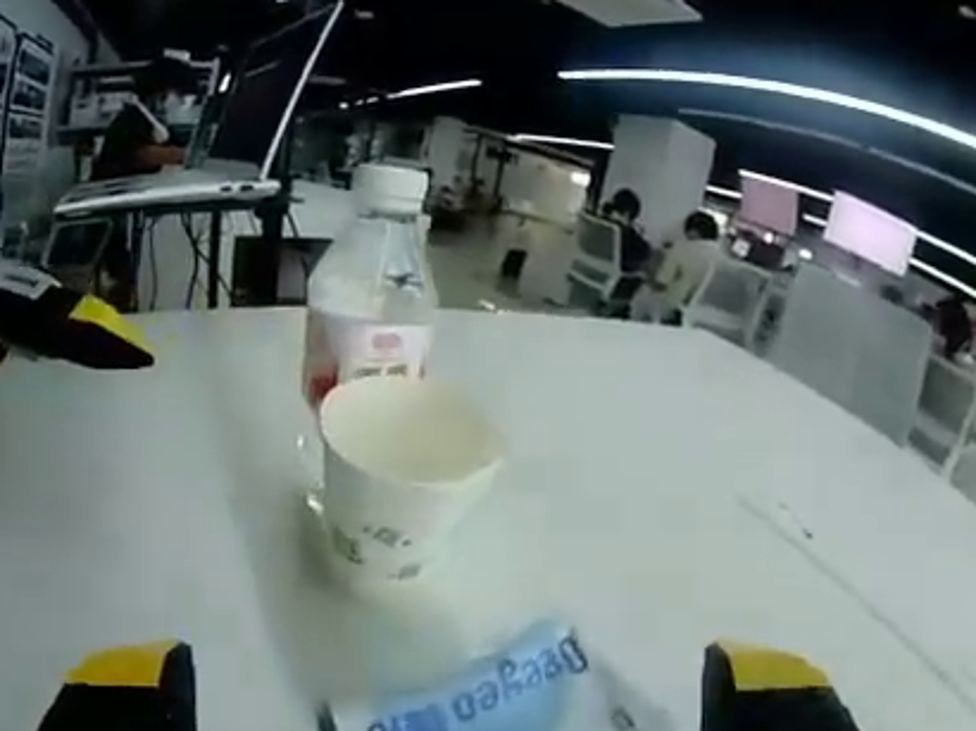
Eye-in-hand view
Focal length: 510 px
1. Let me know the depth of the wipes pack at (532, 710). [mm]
165
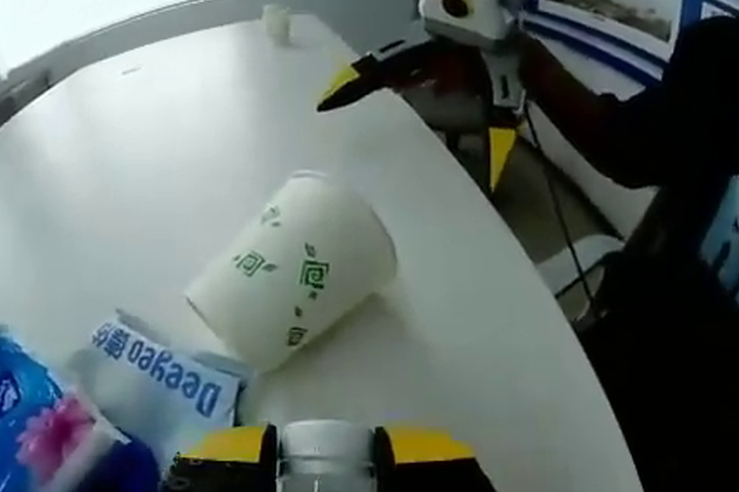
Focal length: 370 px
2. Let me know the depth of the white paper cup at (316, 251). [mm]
152
